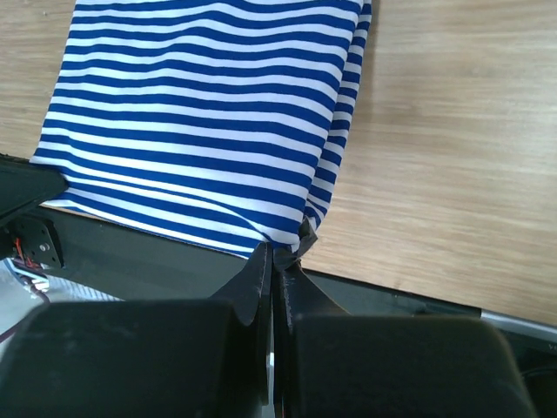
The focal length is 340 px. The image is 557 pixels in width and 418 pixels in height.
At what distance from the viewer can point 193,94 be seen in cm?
17.0

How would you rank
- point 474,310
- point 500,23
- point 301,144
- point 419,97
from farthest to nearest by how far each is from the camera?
point 474,310
point 419,97
point 500,23
point 301,144

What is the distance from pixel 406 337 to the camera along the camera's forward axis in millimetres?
32

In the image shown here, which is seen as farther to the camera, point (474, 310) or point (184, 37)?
point (474, 310)

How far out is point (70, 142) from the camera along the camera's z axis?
0.20 metres

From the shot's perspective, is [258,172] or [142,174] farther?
[142,174]

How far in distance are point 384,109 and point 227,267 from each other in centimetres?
19.7

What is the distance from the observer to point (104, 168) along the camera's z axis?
18.8 centimetres

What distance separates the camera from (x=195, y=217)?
0.17m

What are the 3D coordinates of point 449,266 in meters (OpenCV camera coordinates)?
(0.117, 0.040, 0.233)

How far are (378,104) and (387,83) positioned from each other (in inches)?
0.51

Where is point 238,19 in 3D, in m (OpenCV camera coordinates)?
(-0.021, -0.096, 0.173)

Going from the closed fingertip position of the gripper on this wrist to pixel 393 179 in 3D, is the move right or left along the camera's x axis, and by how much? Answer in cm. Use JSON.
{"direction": "right", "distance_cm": 7.8}

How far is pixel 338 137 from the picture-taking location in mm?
170

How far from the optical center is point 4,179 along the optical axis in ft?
0.64

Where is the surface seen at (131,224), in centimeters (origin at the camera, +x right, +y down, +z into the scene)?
(-8.2, 0.9, 18.9)

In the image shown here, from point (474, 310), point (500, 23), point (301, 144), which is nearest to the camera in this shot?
point (301, 144)

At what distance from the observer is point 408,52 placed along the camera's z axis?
0.19m

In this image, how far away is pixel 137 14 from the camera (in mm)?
196

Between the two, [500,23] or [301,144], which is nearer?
[301,144]

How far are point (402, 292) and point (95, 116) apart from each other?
0.24 m

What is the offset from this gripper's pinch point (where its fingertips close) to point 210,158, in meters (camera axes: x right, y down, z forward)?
(-0.030, -0.042, 0.010)

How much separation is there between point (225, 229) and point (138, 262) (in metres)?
0.26

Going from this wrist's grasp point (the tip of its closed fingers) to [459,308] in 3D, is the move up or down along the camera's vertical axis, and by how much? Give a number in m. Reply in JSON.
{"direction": "down", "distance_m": 0.054}

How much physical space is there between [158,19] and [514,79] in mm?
194

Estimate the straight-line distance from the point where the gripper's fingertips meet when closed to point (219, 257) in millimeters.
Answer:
180

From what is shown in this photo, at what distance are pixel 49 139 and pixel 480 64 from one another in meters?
0.25
